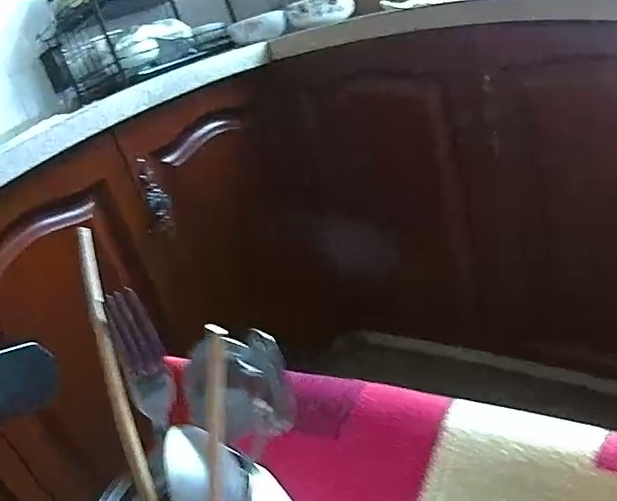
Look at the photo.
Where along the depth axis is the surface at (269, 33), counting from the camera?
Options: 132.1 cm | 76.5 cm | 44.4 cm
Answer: 132.1 cm
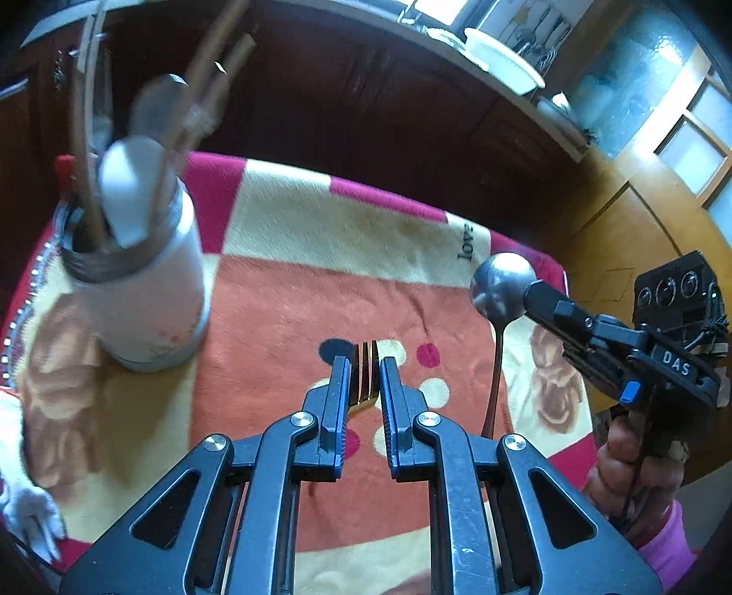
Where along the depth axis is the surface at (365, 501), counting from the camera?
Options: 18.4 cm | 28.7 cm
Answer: 18.4 cm
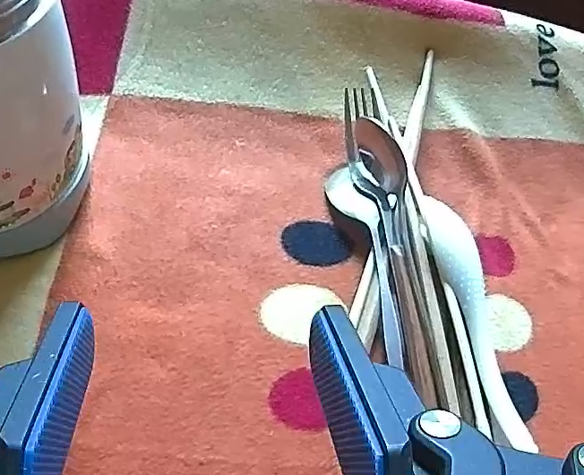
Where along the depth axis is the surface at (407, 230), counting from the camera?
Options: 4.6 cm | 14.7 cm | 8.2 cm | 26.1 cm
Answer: 26.1 cm
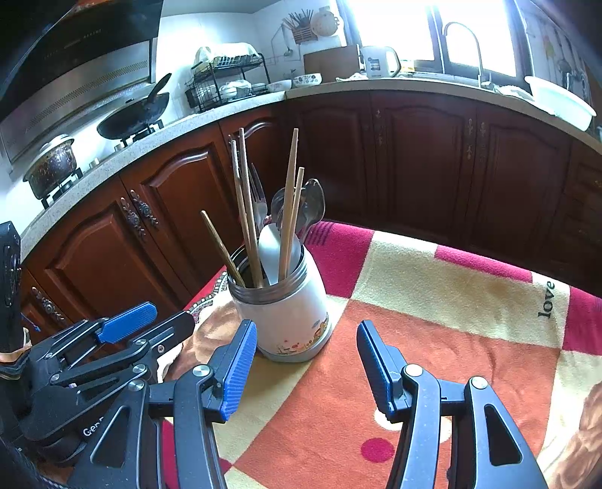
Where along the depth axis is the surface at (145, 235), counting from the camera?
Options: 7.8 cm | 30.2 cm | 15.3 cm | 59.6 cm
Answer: 59.6 cm
